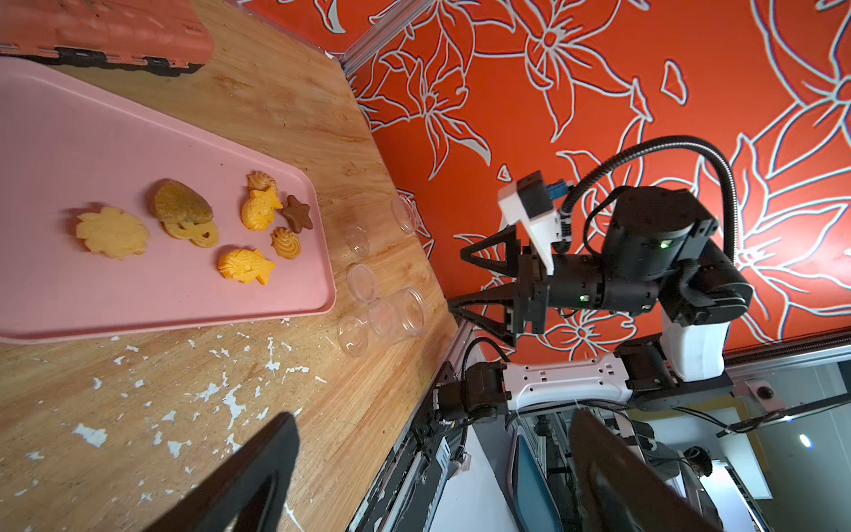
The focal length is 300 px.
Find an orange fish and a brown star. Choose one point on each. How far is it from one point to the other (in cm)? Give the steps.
Orange fish: at (243, 264), depth: about 33.3 cm
Brown star: at (297, 211), depth: about 42.4 cm
Difference in the image plane: about 7.1 cm
Depth difference = 42.4 - 33.3 = 9.1 cm
Straight-line distance = sqrt(difference in the image plane^2 + depth difference^2) = sqrt(7.1^2 + 9.1^2) = 11.5 cm
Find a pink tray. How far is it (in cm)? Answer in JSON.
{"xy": [90, 148], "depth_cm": 26.5}
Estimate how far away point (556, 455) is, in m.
1.279
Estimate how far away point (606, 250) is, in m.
0.315
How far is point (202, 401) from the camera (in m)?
0.272
